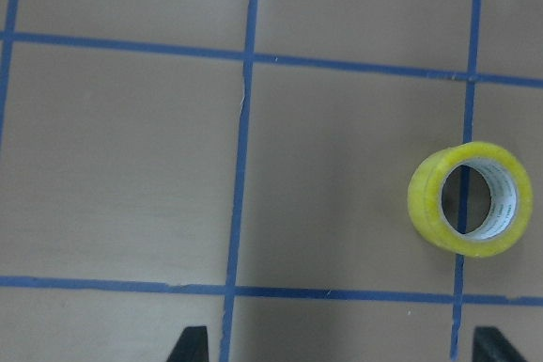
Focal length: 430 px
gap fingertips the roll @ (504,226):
26.8 cm.
